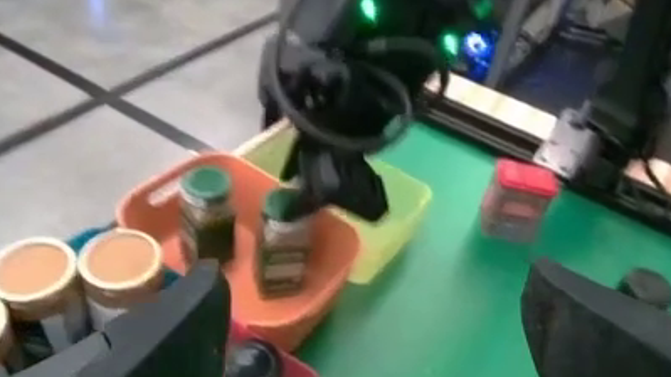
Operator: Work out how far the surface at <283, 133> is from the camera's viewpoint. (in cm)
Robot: 64.1
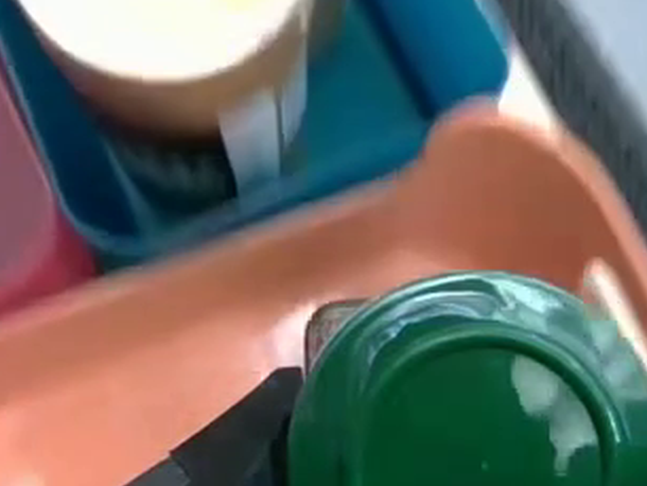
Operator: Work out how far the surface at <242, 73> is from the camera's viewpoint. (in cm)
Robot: 14.5
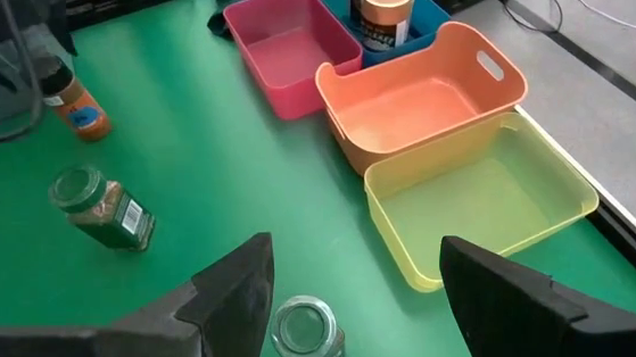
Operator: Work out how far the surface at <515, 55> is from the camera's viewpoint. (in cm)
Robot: 177.8
